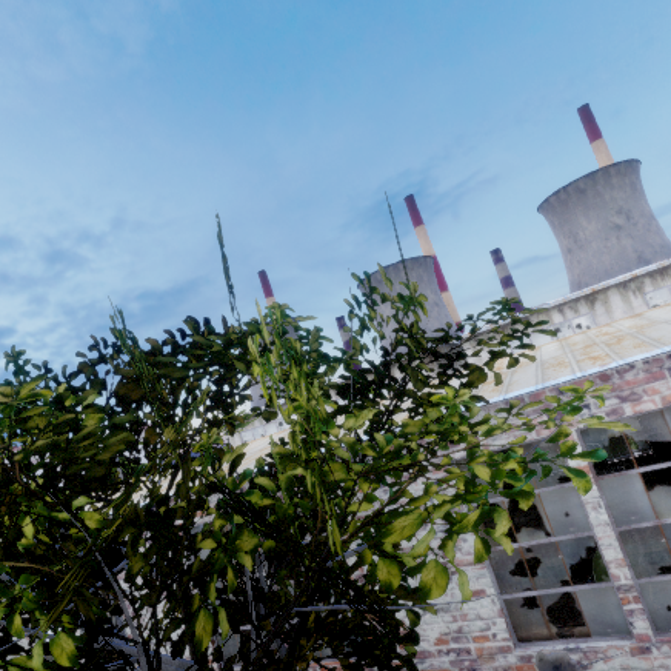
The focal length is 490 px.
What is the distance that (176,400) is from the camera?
5979 mm

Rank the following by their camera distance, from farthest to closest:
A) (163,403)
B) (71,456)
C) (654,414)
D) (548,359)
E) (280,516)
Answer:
(654,414) > (548,359) > (163,403) > (280,516) > (71,456)

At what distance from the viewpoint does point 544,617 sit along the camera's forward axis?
10574 millimetres

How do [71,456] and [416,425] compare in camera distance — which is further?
[416,425]

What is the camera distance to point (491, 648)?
790 cm

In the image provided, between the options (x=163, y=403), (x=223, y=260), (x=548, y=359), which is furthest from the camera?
(x=548, y=359)

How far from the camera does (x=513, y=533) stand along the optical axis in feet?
53.4

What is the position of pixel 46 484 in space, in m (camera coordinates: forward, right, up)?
(4.36, -2.70, -1.40)

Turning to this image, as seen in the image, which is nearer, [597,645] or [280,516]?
[280,516]

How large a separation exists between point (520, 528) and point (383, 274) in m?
16.1

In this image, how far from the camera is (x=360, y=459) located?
4405mm

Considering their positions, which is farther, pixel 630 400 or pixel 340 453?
pixel 630 400

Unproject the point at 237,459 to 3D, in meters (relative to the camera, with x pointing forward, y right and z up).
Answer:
(3.68, -0.76, -0.97)

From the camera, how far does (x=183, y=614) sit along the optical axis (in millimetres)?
4638

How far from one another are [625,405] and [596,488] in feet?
4.28

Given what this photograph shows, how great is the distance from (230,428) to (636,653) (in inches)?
266

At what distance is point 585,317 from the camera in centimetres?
4228

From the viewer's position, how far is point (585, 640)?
24.6 feet

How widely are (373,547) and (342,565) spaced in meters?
0.32

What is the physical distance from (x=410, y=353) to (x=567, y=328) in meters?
43.2

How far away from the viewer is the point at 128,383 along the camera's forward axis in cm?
519

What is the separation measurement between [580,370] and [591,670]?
4531 mm

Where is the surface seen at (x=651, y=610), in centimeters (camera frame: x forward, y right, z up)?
(772, 492, -434)
